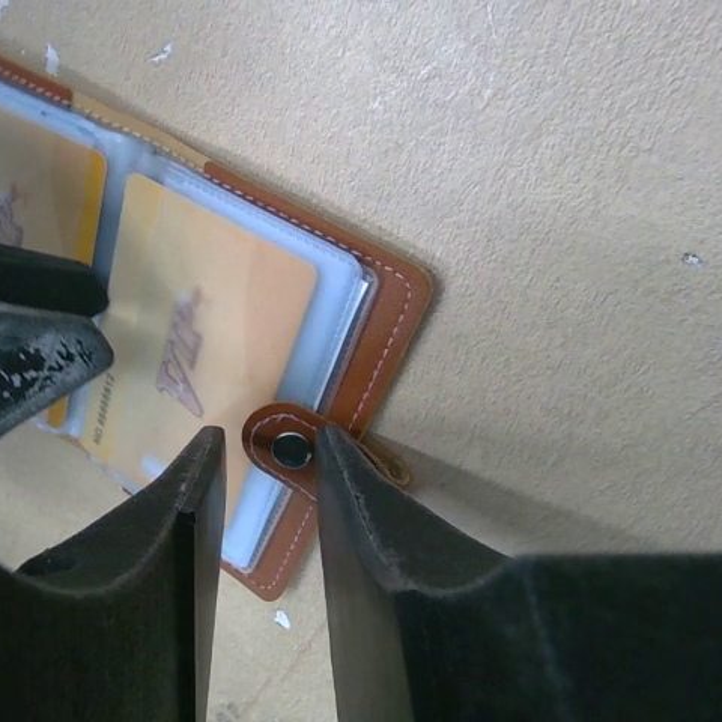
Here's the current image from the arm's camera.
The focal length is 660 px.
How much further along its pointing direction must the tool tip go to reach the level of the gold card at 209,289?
Close to 1.2 inches.
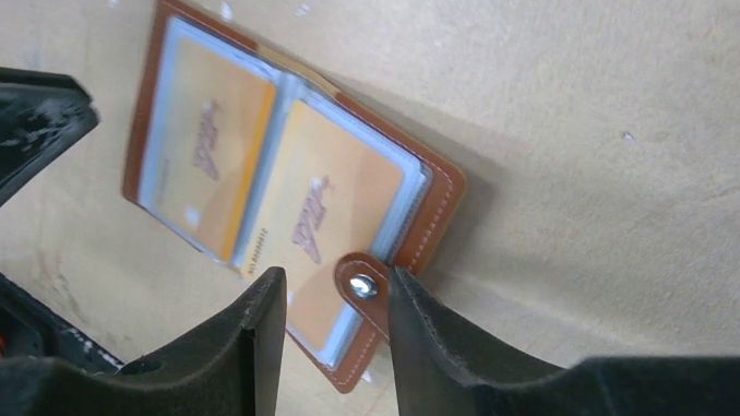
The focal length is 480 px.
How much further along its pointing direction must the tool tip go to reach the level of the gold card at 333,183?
Close to 1.6 inches.
